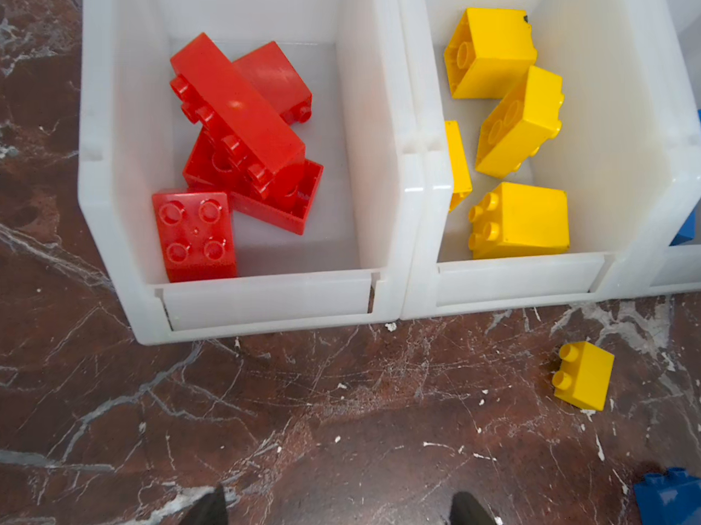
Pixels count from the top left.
Operator: Need depth of the yellow lego seen at x=490, y=53 from the camera. I need it in cm.
Robot: Approx. 21.0 centimeters
Operator: I'd like to know the width of the yellow lego seen at x=490, y=53. I need it in cm.
Robot: Approx. 5.4 centimeters
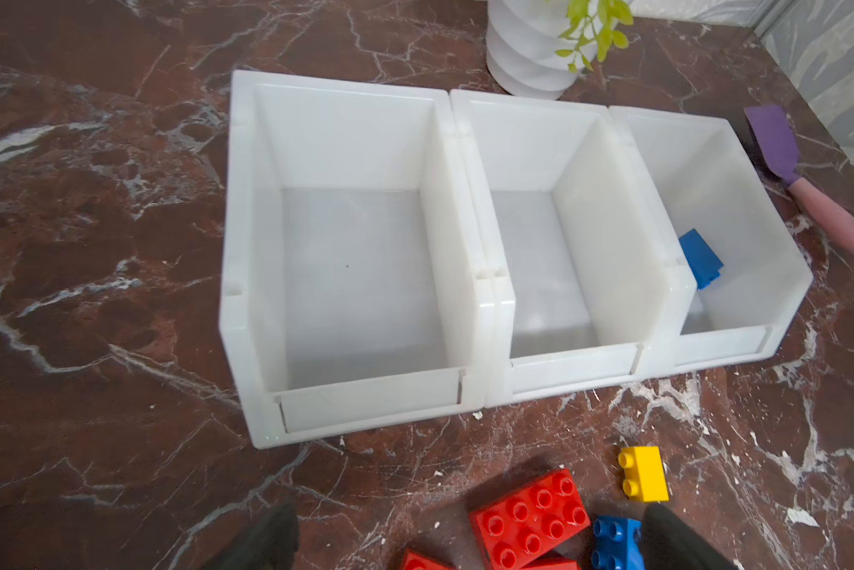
Operator: Need depth of the yellow lego seen at x=645, y=486 from the camera. I need it in cm.
Robot: Approx. 23.4 centimeters
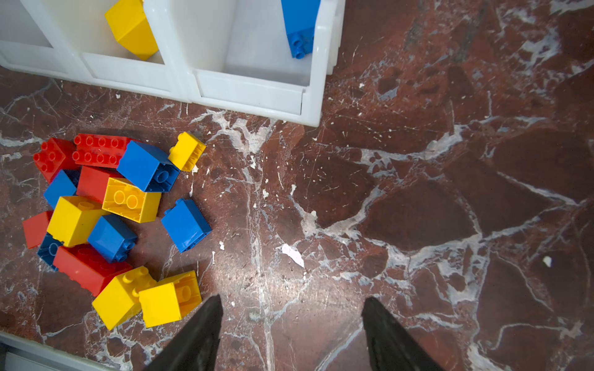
Operator: Need depth of the red lego seen at x=79, y=262 from the camera. I need it in cm.
Robot: Approx. 21.2 centimeters
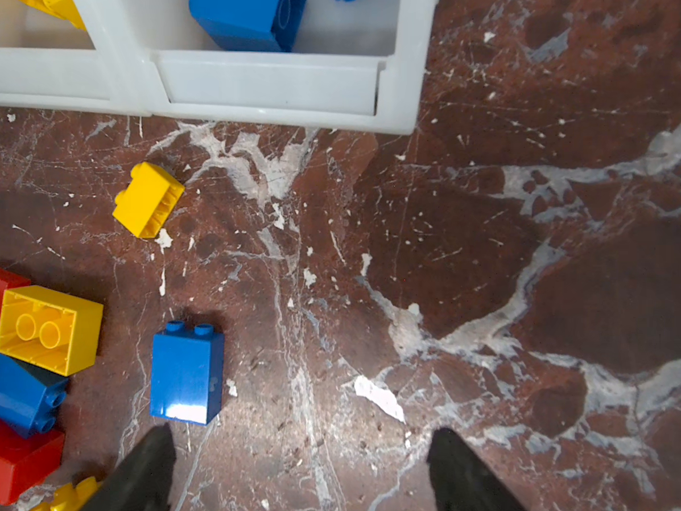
Operator: Need depth of the blue brick seen at x=23, y=394 from the camera. I need it in cm.
Robot: Approx. 21.3 centimeters
